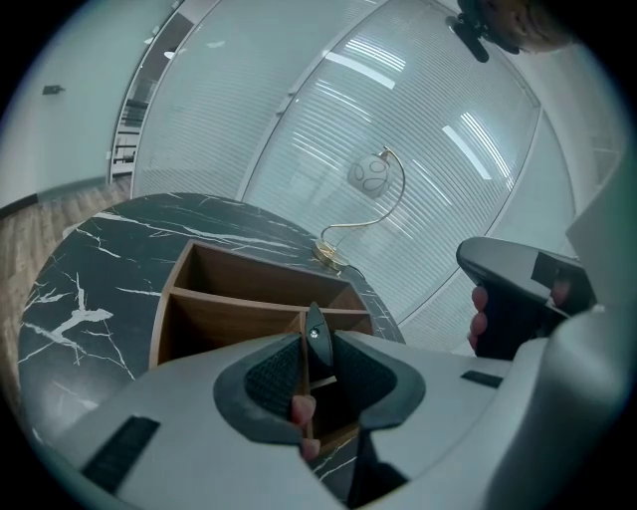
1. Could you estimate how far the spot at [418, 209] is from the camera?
Its depth is about 0.575 m.
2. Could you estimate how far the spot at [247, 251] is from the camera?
Its depth is about 0.318 m.
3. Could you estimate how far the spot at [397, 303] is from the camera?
Its depth is about 0.784 m.
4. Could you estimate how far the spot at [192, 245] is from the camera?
Its depth is about 0.102 m.
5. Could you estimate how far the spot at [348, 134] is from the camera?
Its depth is about 0.495 m.
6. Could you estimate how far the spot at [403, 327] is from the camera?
Its depth is about 0.838 m.
